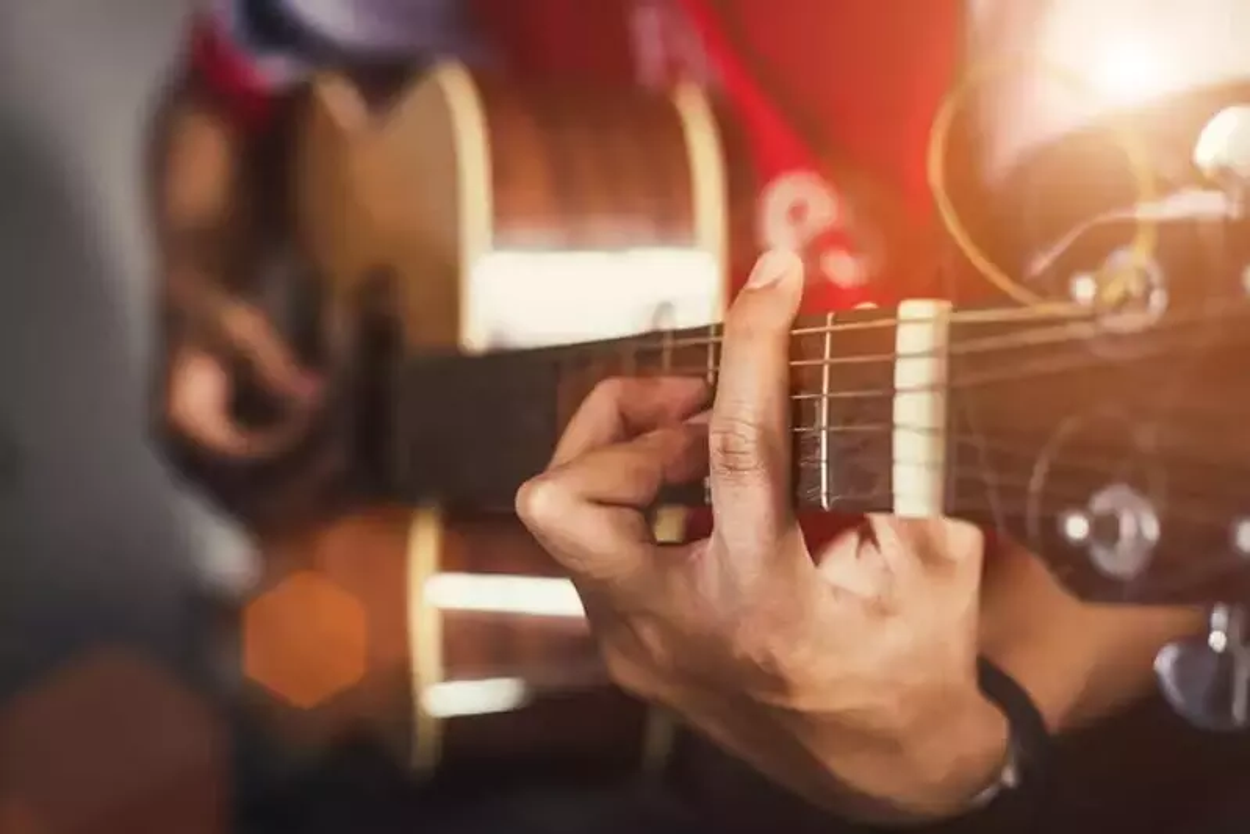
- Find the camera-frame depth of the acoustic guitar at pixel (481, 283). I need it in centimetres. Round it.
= 108
